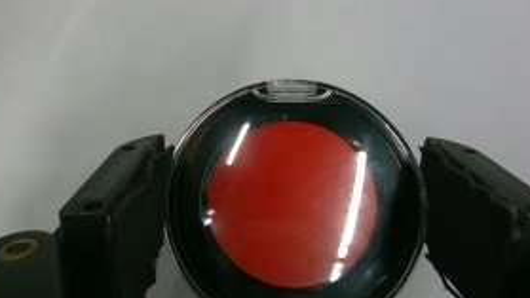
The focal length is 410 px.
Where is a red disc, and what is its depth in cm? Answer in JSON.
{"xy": [291, 198], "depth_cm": 8.4}
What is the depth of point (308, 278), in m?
0.079
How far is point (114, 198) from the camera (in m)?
0.070
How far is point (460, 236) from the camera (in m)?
0.078
